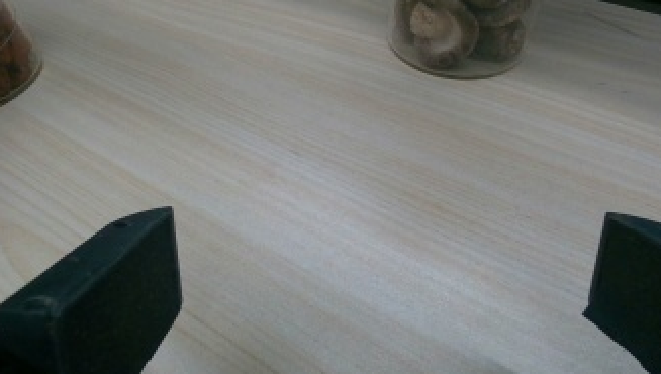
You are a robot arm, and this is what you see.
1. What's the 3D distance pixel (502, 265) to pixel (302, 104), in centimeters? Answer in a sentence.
The distance is about 10.0 cm.
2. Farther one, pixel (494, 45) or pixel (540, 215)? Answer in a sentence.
My answer is pixel (494, 45).
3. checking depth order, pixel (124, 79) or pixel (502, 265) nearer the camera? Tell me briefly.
Pixel (502, 265), by the look of it.
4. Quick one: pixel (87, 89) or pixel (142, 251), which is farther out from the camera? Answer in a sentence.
My answer is pixel (87, 89).
